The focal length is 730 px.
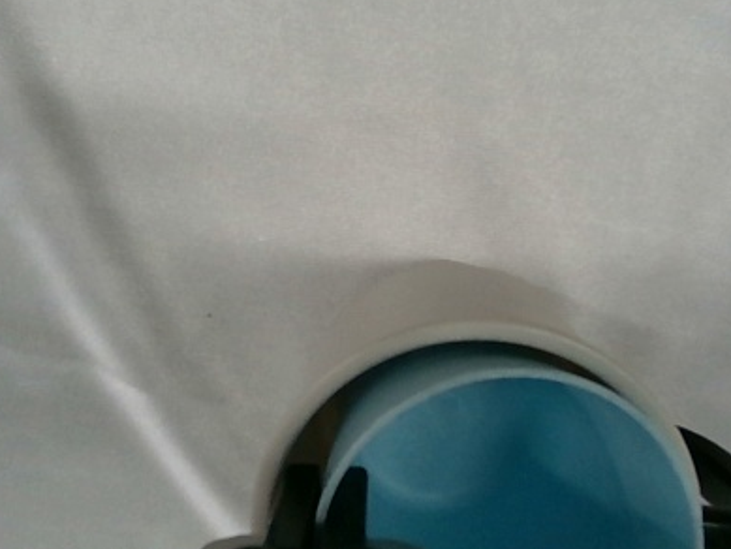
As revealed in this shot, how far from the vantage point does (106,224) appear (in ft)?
0.753

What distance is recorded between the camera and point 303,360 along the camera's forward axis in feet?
0.773

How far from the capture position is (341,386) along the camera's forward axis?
155 mm

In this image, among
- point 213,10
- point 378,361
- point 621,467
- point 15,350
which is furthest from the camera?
point 15,350

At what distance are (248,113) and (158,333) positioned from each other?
76 mm

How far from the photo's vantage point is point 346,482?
0.502 ft

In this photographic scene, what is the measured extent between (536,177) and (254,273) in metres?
0.092

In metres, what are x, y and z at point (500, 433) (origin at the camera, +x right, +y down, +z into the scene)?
(0.040, 0.047, 0.218)

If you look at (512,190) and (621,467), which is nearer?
(621,467)

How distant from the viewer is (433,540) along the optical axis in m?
0.210

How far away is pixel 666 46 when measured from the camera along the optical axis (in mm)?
212

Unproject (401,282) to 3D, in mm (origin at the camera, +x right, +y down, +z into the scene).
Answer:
(11, 2, 225)

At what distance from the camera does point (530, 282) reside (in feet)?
0.747

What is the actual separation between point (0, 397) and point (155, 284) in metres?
0.067

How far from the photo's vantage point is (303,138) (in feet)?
0.727

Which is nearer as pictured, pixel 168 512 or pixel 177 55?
pixel 177 55

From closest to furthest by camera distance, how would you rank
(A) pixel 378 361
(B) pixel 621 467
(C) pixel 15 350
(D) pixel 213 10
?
1. (A) pixel 378 361
2. (B) pixel 621 467
3. (D) pixel 213 10
4. (C) pixel 15 350

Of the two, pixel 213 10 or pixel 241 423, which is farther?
pixel 241 423

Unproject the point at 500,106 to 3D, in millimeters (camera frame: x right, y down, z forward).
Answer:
(41, -51, 218)

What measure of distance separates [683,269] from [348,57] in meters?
0.122

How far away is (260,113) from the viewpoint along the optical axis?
22.1cm

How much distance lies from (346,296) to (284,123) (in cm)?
5.7

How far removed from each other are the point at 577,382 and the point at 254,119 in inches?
4.98
